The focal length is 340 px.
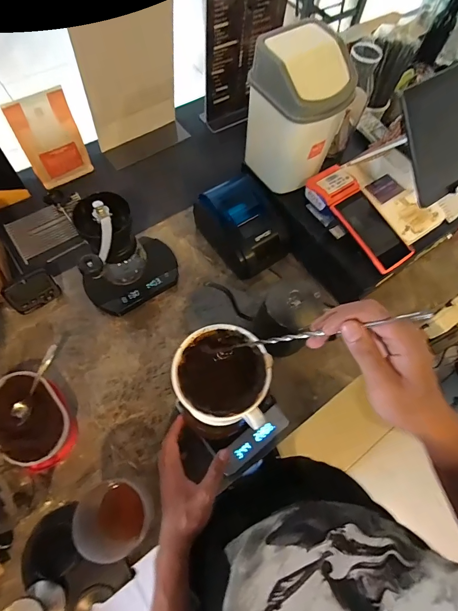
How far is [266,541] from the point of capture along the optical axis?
1.224ft

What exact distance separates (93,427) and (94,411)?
26 mm

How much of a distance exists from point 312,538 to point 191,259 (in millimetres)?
519

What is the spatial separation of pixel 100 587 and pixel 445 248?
856mm

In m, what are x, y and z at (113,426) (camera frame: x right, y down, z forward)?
(-0.191, 0.200, 0.566)

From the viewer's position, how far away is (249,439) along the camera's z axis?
0.550 metres

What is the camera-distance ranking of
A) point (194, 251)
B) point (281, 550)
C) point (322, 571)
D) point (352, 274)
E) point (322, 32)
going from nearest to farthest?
point (322, 571) < point (281, 550) < point (322, 32) < point (352, 274) < point (194, 251)

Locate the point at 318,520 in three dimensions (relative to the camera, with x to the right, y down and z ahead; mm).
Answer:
(97, 234, 372)

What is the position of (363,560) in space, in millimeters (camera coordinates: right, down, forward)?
(115, 218, 293)

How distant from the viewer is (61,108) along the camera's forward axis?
0.663 metres

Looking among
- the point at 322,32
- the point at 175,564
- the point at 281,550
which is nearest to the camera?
the point at 281,550

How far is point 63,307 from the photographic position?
2.161 ft

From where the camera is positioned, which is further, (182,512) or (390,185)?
(390,185)

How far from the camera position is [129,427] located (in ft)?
1.864

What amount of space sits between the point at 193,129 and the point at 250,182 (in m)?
0.314

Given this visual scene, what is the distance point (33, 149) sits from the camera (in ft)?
2.238

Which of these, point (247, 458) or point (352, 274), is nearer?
point (247, 458)

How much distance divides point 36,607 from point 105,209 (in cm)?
50.6

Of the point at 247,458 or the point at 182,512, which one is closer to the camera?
the point at 182,512

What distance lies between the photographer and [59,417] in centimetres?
53.4

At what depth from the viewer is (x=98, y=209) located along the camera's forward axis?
0.504 m

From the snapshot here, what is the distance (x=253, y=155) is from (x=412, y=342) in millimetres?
478

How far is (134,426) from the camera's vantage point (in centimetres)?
57.0
